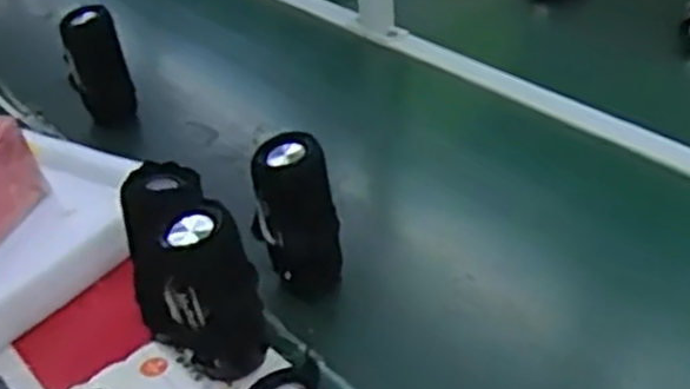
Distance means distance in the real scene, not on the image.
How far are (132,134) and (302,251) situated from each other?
0.509 m

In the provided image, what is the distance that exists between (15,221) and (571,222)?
2.161 ft

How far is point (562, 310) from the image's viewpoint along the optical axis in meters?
1.131

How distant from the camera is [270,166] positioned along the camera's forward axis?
765 millimetres

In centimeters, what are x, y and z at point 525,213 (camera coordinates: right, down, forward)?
(24.2, 2.6, 114.7)

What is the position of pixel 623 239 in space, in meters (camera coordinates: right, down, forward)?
(0.357, 0.058, 1.091)

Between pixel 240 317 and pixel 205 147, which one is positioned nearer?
pixel 240 317

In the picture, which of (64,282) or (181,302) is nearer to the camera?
(181,302)

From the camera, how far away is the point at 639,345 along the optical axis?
110.3 cm

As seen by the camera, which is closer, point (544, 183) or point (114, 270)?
point (114, 270)

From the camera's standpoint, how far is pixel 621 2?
1573 millimetres

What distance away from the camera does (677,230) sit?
106.5 cm

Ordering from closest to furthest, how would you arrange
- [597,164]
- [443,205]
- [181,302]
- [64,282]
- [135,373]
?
[181,302], [135,373], [64,282], [597,164], [443,205]

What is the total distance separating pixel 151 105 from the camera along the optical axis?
119.1 centimetres

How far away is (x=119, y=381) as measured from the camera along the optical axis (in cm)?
72.8

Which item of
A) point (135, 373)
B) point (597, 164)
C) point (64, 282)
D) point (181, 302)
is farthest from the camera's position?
point (597, 164)

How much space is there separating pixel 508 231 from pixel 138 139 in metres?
0.527

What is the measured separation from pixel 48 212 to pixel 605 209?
0.662 meters

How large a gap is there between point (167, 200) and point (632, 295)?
66.5 cm

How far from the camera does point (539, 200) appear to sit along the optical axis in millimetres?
1141

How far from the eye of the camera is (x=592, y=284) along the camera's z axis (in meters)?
1.117

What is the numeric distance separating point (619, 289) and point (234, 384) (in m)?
0.594

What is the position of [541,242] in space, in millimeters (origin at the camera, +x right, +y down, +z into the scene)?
(259, 63, 1128)
